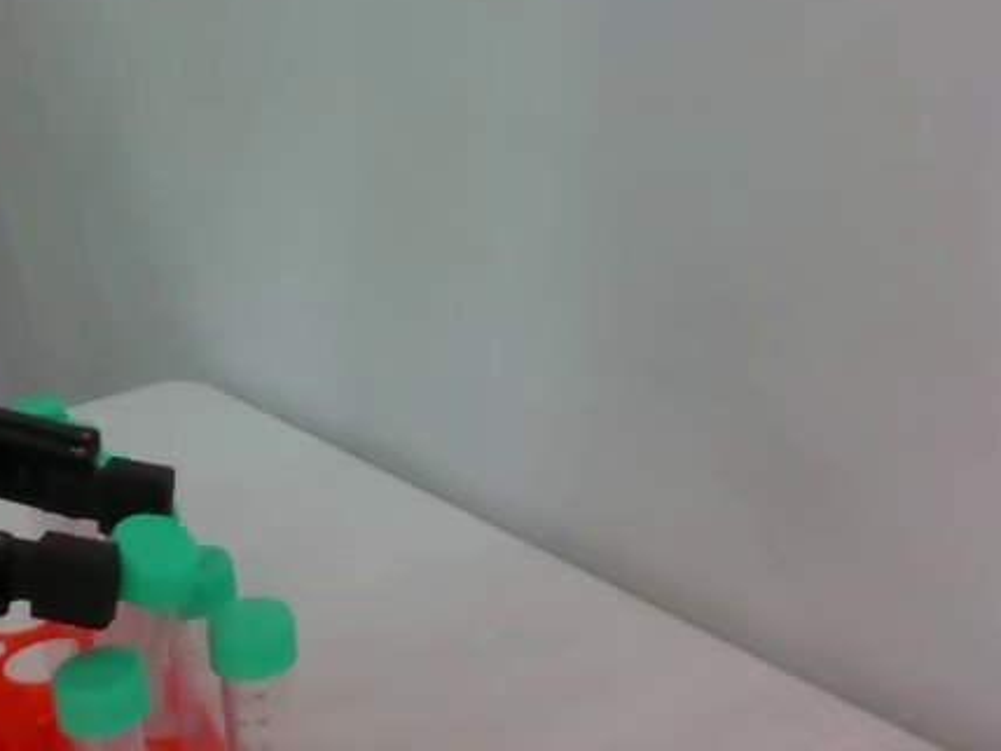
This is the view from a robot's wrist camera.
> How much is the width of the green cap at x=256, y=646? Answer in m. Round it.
Roughly 0.02 m.
